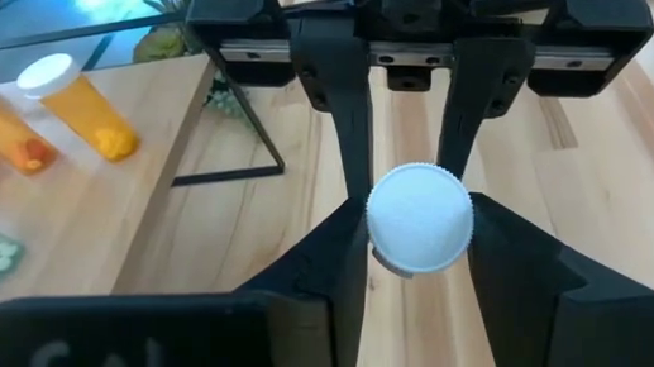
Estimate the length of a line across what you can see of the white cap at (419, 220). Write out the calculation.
Actual size ≈ 2.5 cm
Endpoints: (419, 163), (419, 272)
Size in pixels = 272 − 163 = 109 px
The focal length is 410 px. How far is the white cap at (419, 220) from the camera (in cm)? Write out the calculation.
Distance = focal length × actual size / size in pixels = 410 × 2.5 / 109 = 9.4 cm
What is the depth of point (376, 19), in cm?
16.8
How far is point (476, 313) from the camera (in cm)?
29.1
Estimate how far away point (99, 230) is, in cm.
20.8
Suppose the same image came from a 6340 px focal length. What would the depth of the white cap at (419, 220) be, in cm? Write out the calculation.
Distance = focal length × actual size / size in pixels = 6340 × 2.5 / 109 = 145.4 cm
